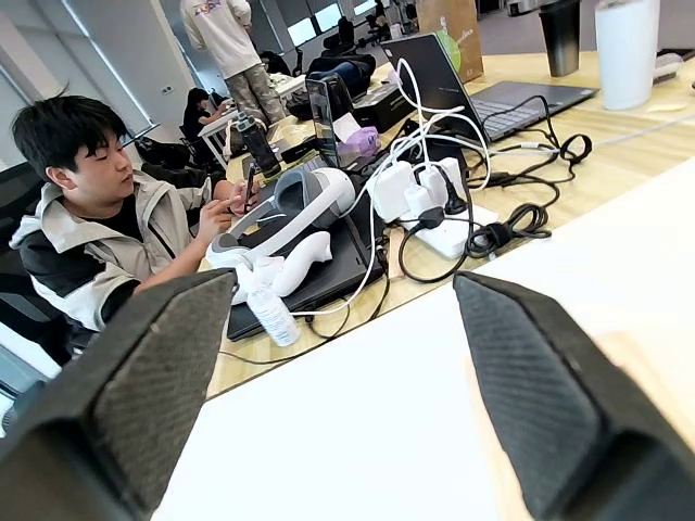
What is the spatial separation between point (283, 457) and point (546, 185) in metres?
0.492

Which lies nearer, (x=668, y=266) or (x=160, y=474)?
(x=160, y=474)

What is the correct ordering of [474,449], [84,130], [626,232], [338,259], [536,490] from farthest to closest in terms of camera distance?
[84,130]
[338,259]
[626,232]
[474,449]
[536,490]

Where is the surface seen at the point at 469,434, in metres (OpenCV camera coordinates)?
(0.103, 0.138, 0.273)

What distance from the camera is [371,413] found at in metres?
0.321

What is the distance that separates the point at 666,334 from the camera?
0.882ft

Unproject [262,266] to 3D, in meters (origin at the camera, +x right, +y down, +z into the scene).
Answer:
(-0.125, -0.004, 0.493)

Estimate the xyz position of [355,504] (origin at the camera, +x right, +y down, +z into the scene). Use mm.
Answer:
(8, 192, 269)

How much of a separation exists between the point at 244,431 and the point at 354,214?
1.225 ft

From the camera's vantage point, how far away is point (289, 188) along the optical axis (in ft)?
1.931

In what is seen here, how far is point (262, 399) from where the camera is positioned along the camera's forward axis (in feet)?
1.269

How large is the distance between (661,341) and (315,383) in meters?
0.318

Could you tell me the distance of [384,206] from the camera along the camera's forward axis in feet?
1.714

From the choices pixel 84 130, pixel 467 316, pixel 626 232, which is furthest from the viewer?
pixel 84 130

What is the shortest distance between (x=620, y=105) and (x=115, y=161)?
101.7cm

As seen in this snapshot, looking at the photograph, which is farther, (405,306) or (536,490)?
(405,306)

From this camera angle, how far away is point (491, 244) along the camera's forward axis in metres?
0.411

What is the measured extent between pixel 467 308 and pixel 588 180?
0.485 m

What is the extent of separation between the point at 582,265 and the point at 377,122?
0.714m

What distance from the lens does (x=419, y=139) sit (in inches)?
18.97

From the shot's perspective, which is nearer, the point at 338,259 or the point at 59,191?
the point at 338,259

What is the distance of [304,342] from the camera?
0.437m

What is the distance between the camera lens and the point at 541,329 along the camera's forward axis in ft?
0.198
